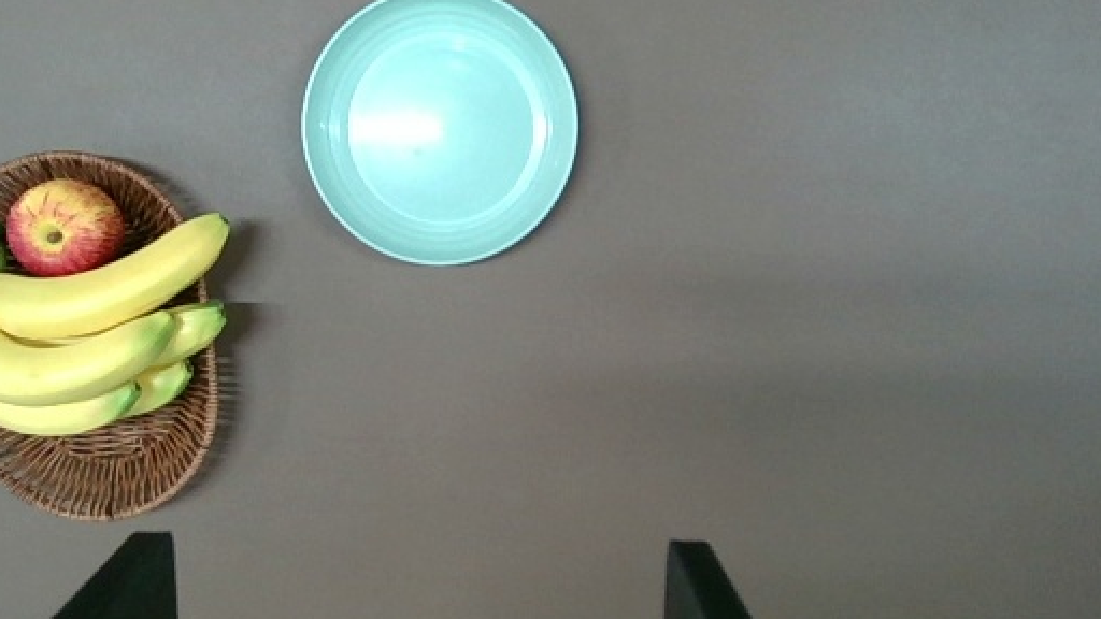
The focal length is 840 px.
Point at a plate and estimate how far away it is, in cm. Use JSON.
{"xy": [437, 110], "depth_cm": 61.4}
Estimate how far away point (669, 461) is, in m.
0.64
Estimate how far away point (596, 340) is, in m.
0.63
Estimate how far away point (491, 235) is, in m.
0.61
